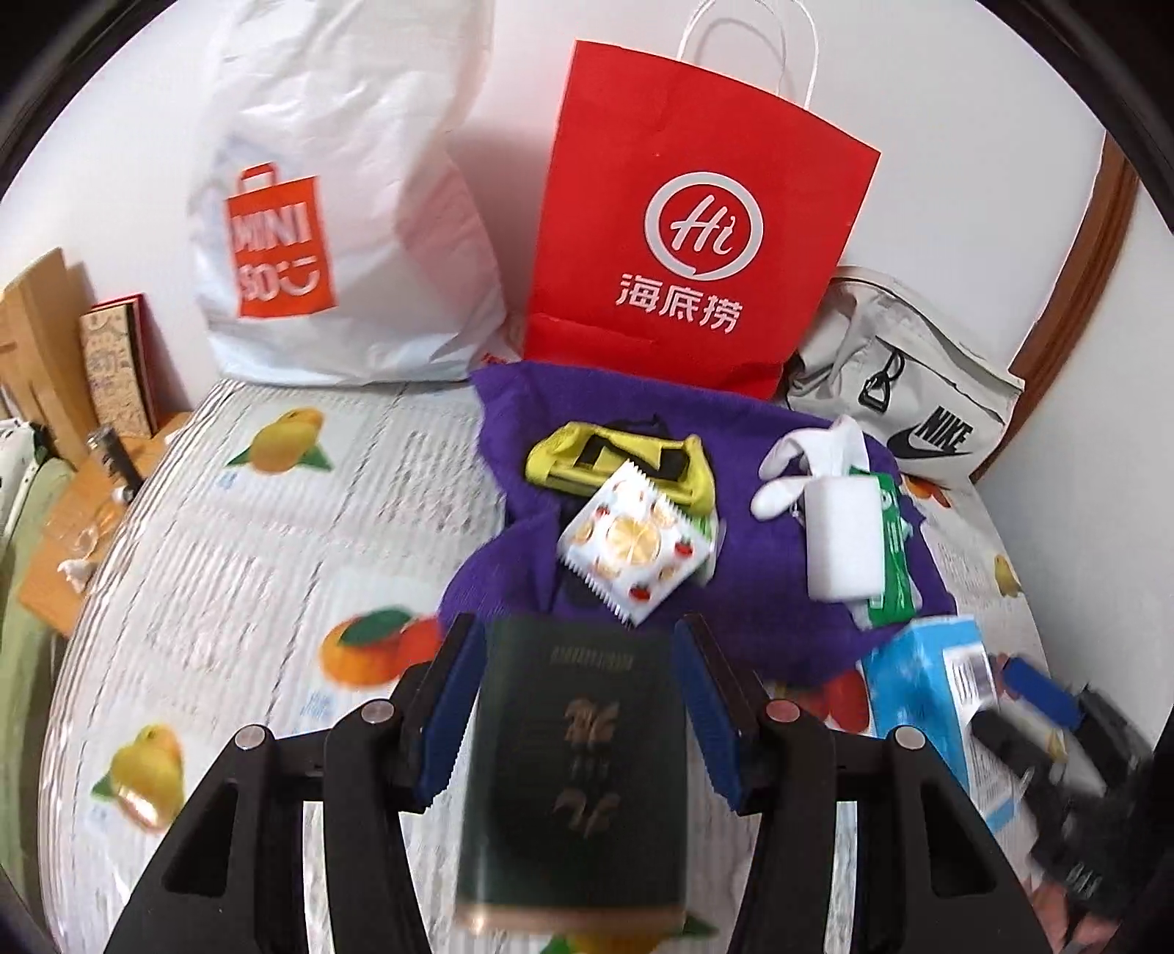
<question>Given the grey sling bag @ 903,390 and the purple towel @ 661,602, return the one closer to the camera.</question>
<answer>the purple towel</answer>
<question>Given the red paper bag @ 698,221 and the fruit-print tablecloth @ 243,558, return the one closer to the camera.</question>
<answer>the fruit-print tablecloth</answer>
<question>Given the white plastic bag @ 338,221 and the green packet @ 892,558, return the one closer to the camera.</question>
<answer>the white plastic bag</answer>
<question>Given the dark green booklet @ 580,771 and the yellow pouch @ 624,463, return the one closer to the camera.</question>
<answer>the dark green booklet</answer>
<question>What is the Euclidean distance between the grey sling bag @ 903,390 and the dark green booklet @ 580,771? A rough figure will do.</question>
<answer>42 centimetres</answer>
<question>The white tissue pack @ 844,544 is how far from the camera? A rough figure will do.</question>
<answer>25 centimetres</answer>
